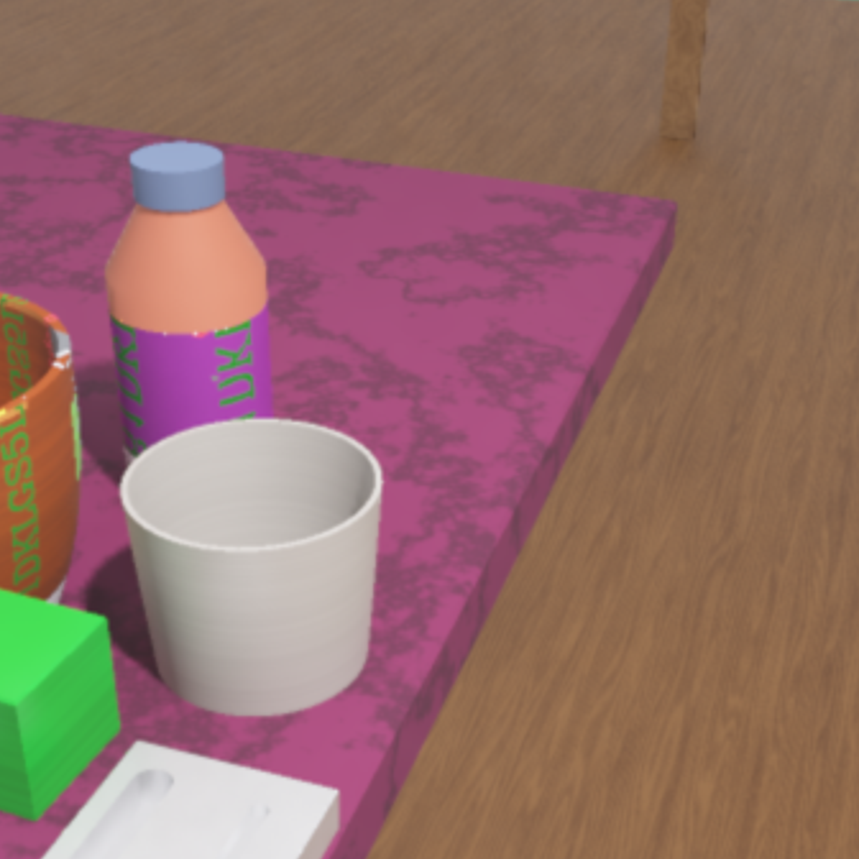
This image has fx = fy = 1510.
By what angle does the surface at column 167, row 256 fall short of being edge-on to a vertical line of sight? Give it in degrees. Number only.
29

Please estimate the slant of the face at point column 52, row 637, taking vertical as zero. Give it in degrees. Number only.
90

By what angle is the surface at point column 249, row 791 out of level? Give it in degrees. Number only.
1

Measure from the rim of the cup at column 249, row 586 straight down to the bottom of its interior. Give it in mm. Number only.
58

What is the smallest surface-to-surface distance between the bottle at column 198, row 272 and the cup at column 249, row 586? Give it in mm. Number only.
40

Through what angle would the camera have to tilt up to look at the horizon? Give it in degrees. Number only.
29

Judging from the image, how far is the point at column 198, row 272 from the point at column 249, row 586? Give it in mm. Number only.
126

